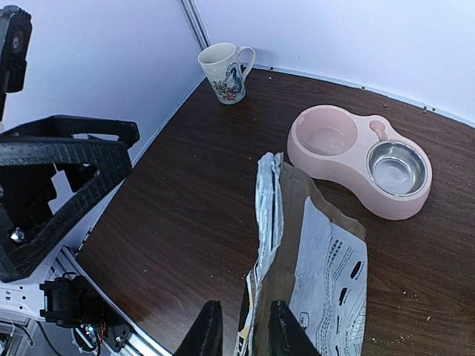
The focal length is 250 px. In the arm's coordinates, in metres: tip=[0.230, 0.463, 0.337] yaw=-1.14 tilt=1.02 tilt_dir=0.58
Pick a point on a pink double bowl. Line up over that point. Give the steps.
Pink double bowl: at (346, 148)
Spot straight below the gripper: (294, 318)
Offset right in the image ≈ 0.136 m
Offset up in the image ≈ 0.287 m
Image right, in the arm's axes = (cos(yaw), sin(yaw)) = (cos(-1.14), sin(-1.14)) = (0.418, -0.909)
Image up, in the arm's axes = (-sin(yaw), cos(yaw)) = (0.909, 0.418)
Move = offset right * image right + offset up * image up = 0.136 * (0.418, -0.909) + 0.287 * (0.909, 0.418) = (0.318, -0.004) m
New position = tip + move = (0.230, 0.463) + (0.318, -0.004) = (0.548, 0.459) m
Distance to move = sqrt(0.318^2 + (-0.004)^2) = 0.318 m
Lined up already (within 0.02 m)? 0.318 >= 0.02, so no
